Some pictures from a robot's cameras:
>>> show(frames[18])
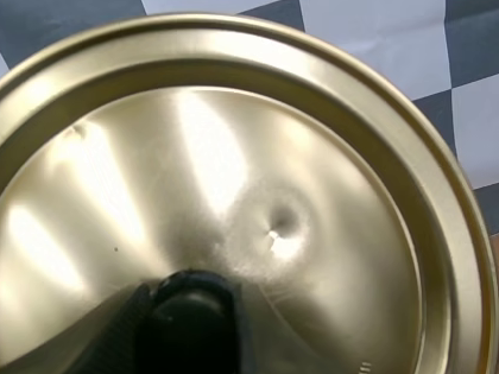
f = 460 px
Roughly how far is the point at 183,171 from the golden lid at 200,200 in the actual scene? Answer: 0.01 m.
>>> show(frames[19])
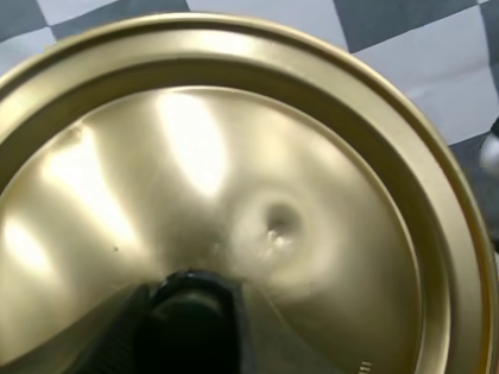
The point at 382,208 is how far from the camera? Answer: 0.15 m.
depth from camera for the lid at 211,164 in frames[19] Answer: 0.15 m.
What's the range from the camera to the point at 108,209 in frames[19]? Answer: 0.15 m.
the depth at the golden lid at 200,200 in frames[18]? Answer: 0.15 m.
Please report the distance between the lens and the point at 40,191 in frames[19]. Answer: 0.15 m.
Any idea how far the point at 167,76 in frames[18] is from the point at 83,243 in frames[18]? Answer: 0.06 m.
